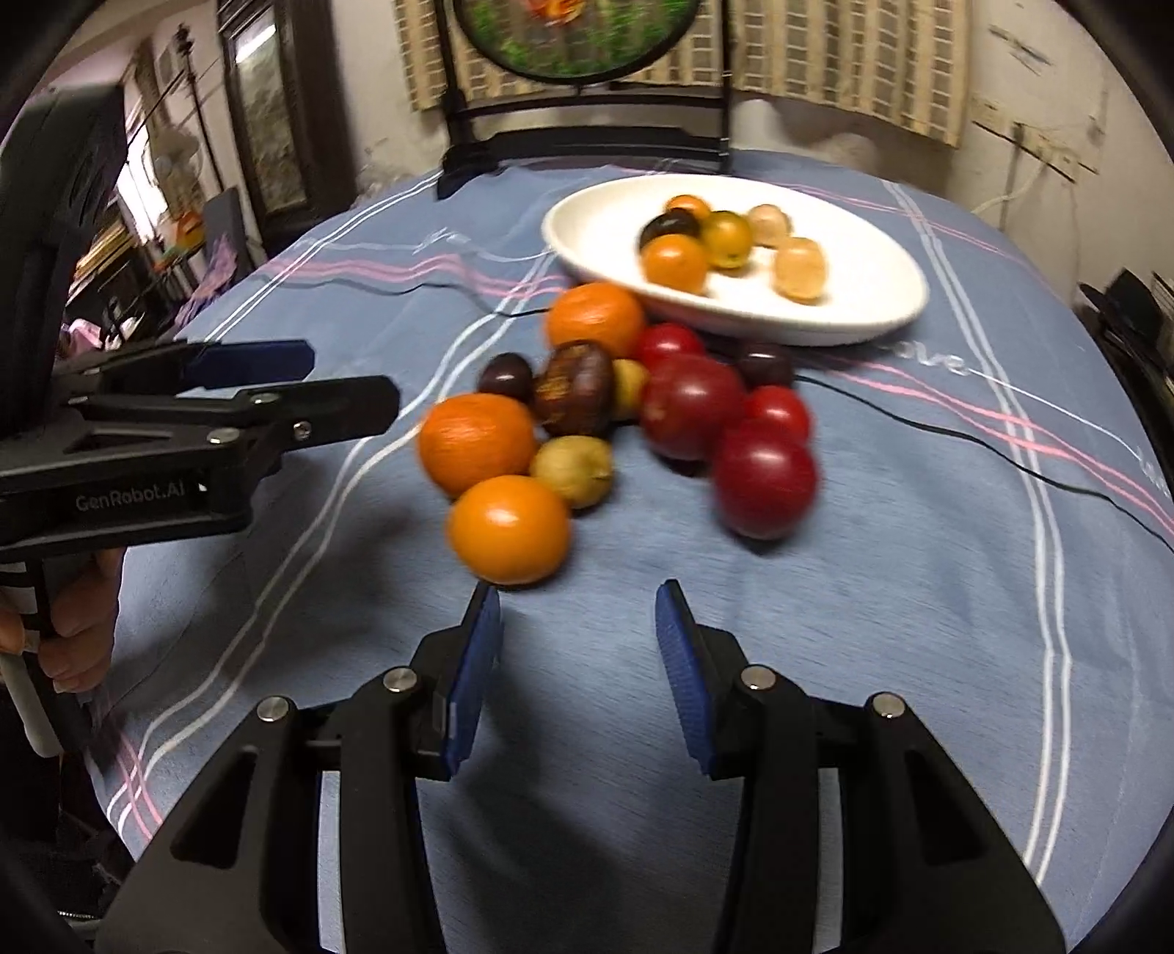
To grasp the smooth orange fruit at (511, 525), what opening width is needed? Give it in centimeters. Something like 3.6 centimeters.
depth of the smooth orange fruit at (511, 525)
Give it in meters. It's 0.127 meters away.
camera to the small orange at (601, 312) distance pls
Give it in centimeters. Looks like 18.5 centimeters.
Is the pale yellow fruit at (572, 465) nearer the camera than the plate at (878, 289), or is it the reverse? The pale yellow fruit is nearer the lens.
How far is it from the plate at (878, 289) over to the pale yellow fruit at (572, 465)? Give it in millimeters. I get 245 millimeters.
